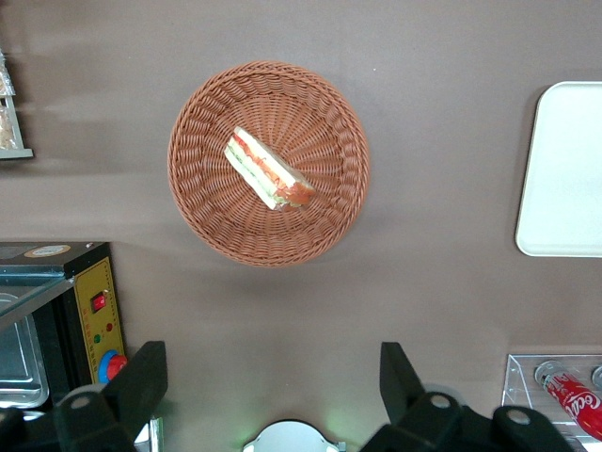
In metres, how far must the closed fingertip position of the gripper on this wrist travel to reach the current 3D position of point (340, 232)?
0.392

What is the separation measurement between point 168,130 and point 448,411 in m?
0.569

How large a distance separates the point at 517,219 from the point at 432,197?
0.144m

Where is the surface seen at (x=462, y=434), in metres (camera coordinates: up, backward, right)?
(-0.055, -0.097, 0.043)

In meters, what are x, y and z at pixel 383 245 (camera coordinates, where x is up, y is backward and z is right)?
(-0.024, -0.601, 0.131)

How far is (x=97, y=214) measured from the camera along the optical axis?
60.6cm

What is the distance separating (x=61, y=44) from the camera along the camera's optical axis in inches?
21.29

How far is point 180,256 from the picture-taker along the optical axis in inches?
24.38

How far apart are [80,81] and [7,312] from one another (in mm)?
351

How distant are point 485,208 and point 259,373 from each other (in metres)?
0.486

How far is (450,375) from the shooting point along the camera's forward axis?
0.658m

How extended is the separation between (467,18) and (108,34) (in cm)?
52.1

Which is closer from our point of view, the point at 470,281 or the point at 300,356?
the point at 470,281

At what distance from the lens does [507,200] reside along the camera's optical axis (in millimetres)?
575

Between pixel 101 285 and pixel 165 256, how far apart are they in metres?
0.107

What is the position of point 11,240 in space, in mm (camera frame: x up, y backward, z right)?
(-17, -622, -501)

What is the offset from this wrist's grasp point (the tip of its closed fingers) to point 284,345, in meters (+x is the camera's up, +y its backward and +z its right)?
(-0.152, -0.491, -0.022)

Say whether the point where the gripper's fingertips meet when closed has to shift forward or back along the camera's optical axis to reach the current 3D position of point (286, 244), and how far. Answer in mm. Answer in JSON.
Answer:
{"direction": "forward", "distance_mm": 415}

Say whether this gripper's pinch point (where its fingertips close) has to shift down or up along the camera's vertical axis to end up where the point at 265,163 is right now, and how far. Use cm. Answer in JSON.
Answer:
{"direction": "up", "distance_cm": 14.2}

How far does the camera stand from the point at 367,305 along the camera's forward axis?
0.629 meters

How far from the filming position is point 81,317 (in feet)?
1.759

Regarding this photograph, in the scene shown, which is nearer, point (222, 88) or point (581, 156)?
point (222, 88)

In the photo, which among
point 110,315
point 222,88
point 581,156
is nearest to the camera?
point 222,88

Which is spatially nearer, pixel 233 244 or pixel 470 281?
pixel 233 244

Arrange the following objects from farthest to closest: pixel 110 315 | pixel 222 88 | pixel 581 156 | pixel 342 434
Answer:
pixel 342 434, pixel 110 315, pixel 581 156, pixel 222 88

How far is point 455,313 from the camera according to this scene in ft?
2.057

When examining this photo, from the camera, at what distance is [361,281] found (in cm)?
61.9
